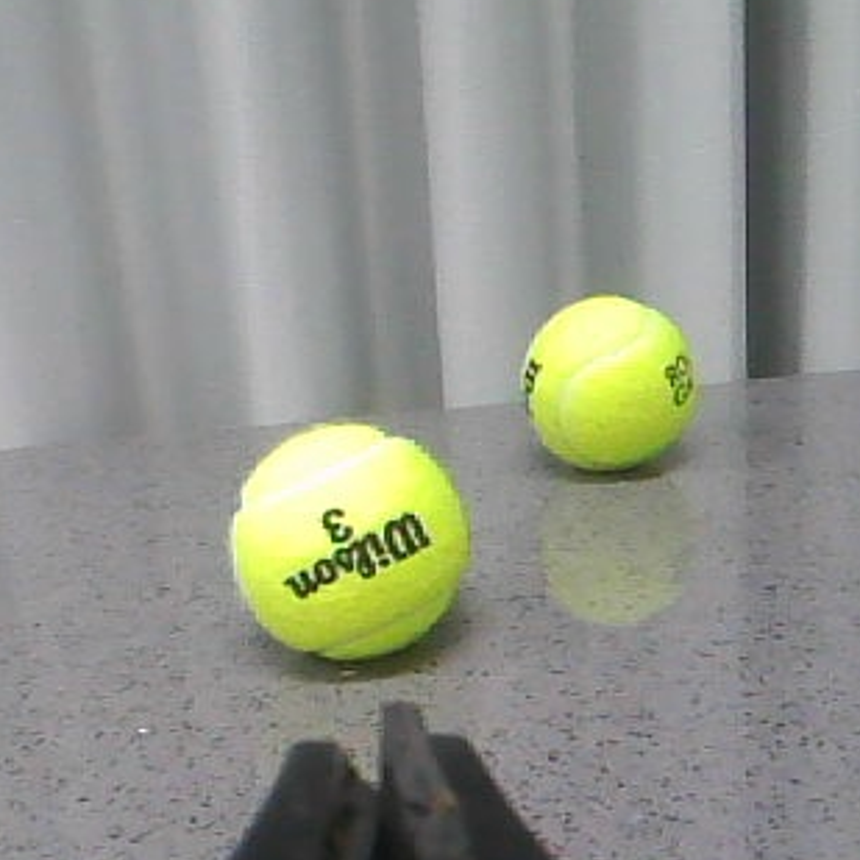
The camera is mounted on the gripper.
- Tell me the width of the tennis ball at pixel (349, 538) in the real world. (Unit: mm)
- 67 mm
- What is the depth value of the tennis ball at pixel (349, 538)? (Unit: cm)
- 36.7 cm
